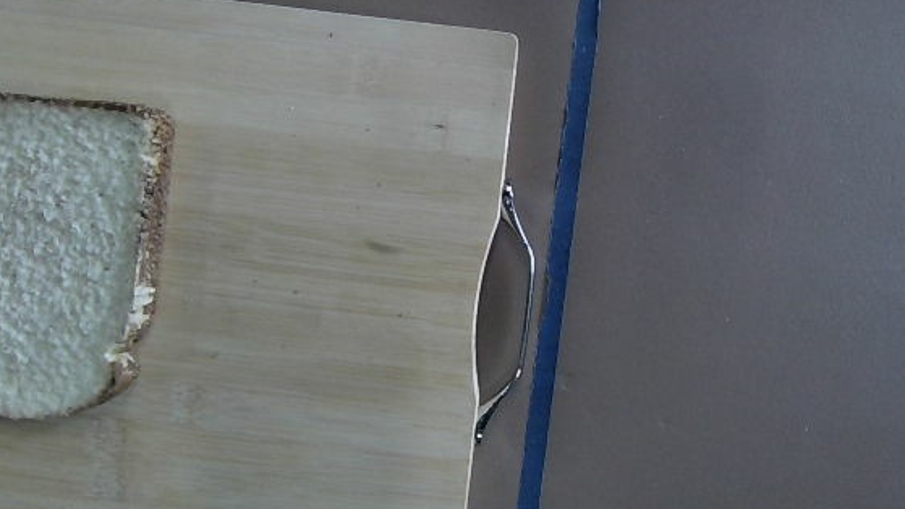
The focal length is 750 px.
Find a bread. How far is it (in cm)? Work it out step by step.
Pixel: (76, 171)
Opposite edges: (79, 101), (79, 409)
Span in pixels = 409 − 101 = 308 px
True span ≈ 13.8 cm
Depth = focal length × true span ÷ span in pixels = 750 × 13.8 ÷ 308 = 33.6 cm
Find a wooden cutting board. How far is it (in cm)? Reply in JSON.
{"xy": [297, 415], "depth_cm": 34.1}
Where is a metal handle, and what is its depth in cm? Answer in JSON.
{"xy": [509, 216], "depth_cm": 34.6}
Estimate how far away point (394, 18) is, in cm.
34.4
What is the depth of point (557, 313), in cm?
35.0
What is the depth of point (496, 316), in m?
0.348
